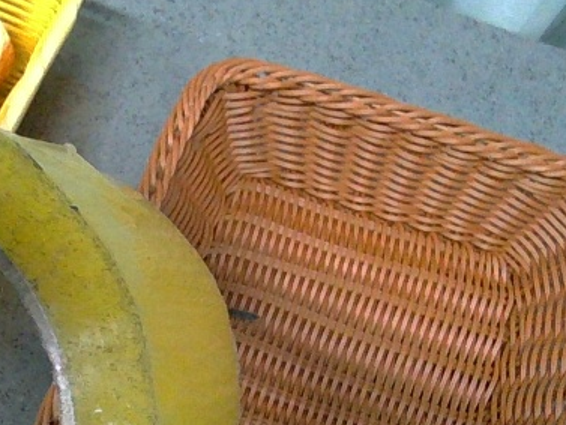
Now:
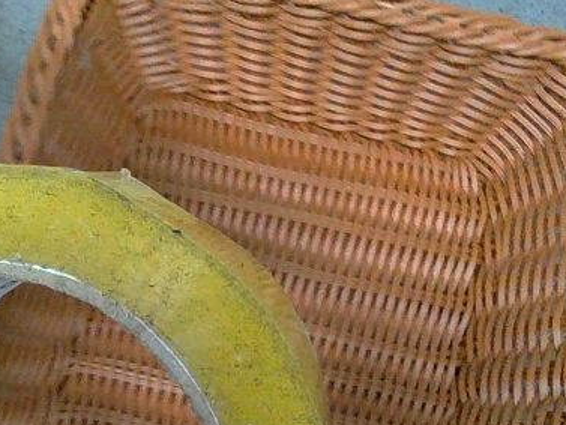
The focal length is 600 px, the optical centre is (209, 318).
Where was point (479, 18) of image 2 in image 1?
[516, 145]
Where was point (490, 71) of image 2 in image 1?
[522, 185]
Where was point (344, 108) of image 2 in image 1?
[398, 203]
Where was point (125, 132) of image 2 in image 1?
[216, 206]
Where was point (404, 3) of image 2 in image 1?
[456, 128]
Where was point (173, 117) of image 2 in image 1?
[256, 197]
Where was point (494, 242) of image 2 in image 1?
[519, 325]
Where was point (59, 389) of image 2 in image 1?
hidden
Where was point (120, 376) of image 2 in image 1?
hidden
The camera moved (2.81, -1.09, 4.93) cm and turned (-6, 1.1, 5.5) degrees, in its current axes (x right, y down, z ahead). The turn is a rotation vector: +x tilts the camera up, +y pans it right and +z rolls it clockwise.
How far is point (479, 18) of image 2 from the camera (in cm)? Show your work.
Match in image 1: (516, 145)
Lens distortion: small
Without the rotation = (516, 145) rotated by (6, -1.1, -5.5) degrees = (492, 47)
Parallax in y = 47 − 18 = 29 px
Pixels from centre = 47 − 318 = -271 px
Depth = (focal length × move down − pixels from centre × move ahead) ÷ parallax = (600 × (-1.09) − (-271) × 4.93) ÷ 29 = (-654 − (-1336.03)) ÷ 29 = 682.03 ÷ 29 = 23.5 cm
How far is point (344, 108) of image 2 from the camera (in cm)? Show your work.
Match in image 1: (398, 203)
Lens distortion: small
Without the rotation = (398, 203) rotated by (6, -1.1, -5.5) degrees = (375, 120)
Parallax in x = 375 − 344 = 31 px
Pixels from centre = 375 − 209 = 166 px
Depth = (focal length × move right − pixels from centre × move ahead) ÷ parallax = (600 × 2.81 − 166 × 4.93) ÷ 31 = (1686 − 818.38) ÷ 31 = 867.62 ÷ 31 = 28.0 cm
